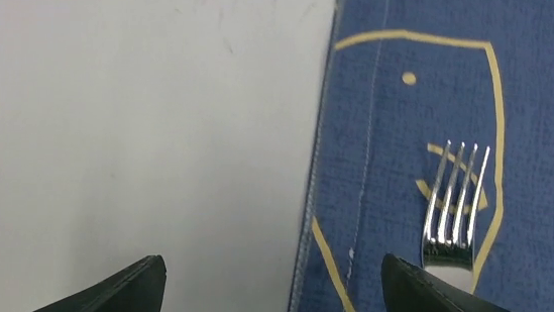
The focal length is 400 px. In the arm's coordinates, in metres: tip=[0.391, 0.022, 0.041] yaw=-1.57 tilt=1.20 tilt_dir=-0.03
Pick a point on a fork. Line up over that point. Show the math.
Fork: at (448, 252)
Spot straight below the gripper: (268, 275)
Offset right in the picture ≈ 0.079 m
Offset up in the picture ≈ 0.010 m
Picture right, in the arm's axes = (cos(yaw), sin(yaw)) = (cos(-1.57), sin(-1.57)) = (0.001, -1.000)
Picture up, in the arm's axes = (-sin(yaw), cos(yaw)) = (1.000, 0.001)
Move = offset right × picture right + offset up × picture up = 0.079 × (0.001, -1.000) + 0.010 × (1.000, 0.001) = (0.010, -0.079) m
Goal = tip + move = (0.391, 0.022) + (0.010, -0.079) = (0.401, -0.057) m
Distance to move = √(0.010² + (-0.079)²) = 0.080 m
Lined up before the move (within 0.02 m)? 0.080 ≥ 0.02, so no
